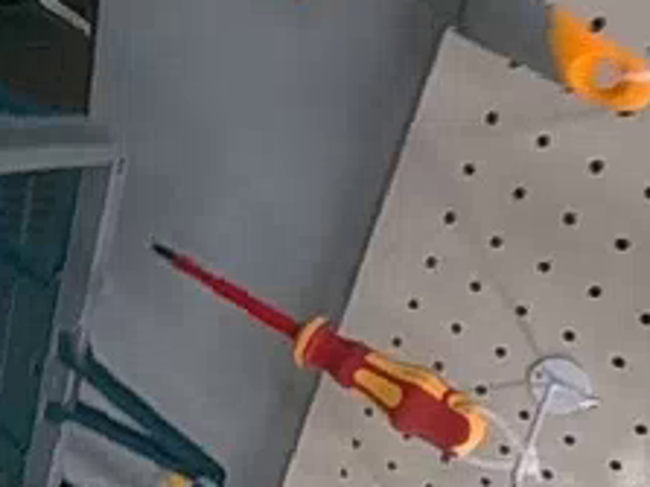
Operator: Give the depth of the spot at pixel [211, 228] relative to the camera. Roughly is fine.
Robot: Around 19 inches.
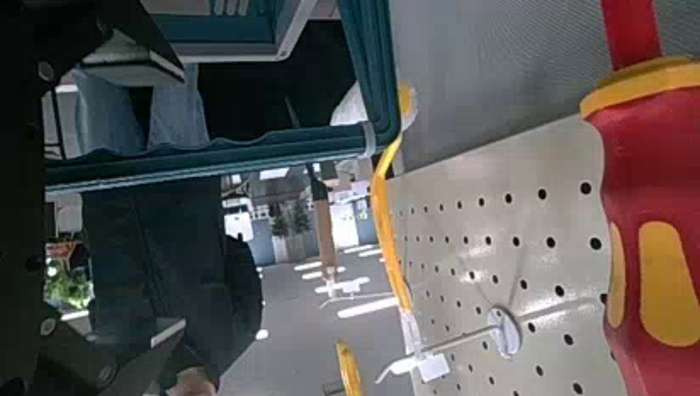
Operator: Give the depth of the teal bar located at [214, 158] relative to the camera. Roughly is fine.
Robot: Around 6 inches.
